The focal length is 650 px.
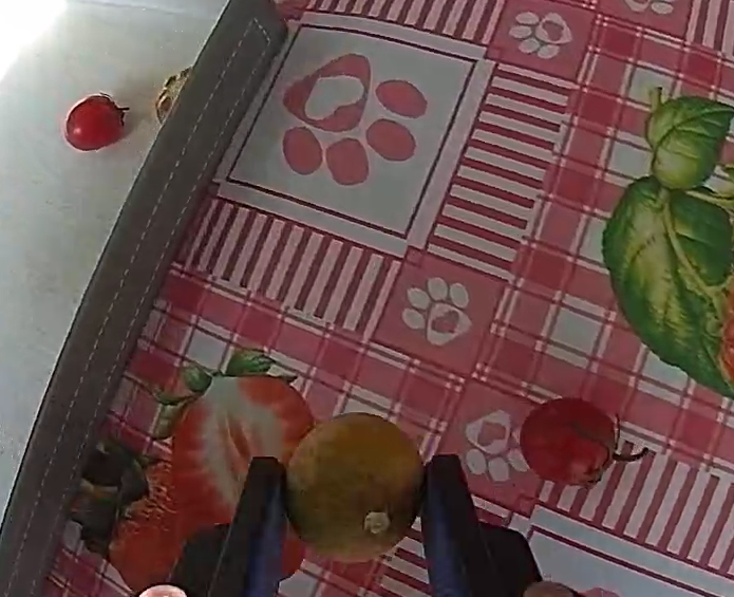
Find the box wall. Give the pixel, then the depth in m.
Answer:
(145, 248), 0.185 m

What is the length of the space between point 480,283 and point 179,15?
15.1 centimetres

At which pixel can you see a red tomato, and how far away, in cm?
[567, 442], 14.6 cm

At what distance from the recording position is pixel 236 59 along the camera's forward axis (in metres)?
0.188

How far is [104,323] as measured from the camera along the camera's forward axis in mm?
179

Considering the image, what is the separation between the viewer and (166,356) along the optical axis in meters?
0.196

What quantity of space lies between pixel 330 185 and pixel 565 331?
0.265ft

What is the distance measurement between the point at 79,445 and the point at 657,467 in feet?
0.557

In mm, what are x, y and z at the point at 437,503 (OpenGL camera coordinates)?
(12, -33, -101)

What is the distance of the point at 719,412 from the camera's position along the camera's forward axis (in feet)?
0.496

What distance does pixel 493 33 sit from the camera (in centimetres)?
19.0

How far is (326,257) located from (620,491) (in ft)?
0.344

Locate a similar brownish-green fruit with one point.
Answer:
[355,487]

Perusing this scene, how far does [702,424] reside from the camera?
152mm

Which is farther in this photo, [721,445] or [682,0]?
[682,0]

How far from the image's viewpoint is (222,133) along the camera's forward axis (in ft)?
0.652

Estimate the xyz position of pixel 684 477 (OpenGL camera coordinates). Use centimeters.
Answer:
(8.3, -4.6, -15.1)

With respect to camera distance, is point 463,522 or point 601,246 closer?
point 463,522

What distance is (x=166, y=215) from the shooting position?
0.189 meters

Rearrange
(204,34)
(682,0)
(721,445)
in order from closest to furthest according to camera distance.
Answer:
(721,445)
(682,0)
(204,34)

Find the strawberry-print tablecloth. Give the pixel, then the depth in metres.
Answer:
[683,36], 0.173 metres
